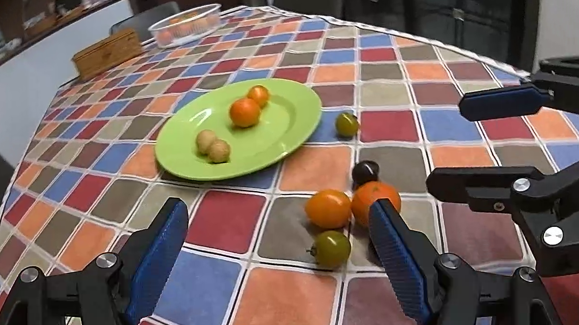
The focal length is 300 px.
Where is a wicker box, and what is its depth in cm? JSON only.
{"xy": [108, 52], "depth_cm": 86.9}
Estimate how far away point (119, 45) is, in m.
0.88
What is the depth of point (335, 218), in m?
0.22
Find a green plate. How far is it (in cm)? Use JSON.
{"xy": [282, 145], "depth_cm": 31.7}
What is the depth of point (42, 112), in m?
1.57
